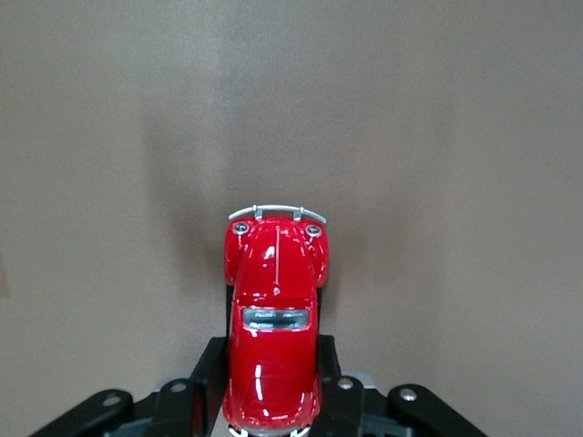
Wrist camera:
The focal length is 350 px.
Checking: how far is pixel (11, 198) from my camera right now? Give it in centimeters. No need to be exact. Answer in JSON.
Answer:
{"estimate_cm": 16}
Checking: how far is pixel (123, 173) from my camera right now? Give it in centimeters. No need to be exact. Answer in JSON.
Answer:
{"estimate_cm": 16}
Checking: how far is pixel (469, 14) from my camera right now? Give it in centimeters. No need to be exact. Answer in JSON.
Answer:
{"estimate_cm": 16}
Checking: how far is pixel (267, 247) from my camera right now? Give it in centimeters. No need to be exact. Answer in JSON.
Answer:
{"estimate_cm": 14}
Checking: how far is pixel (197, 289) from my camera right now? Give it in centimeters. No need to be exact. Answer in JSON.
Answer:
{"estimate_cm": 17}
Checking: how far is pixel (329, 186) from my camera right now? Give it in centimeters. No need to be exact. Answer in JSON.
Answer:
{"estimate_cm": 16}
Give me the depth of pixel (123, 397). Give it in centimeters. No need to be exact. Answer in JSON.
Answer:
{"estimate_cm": 11}
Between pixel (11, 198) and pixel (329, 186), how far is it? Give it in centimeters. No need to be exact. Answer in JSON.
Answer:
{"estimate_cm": 14}
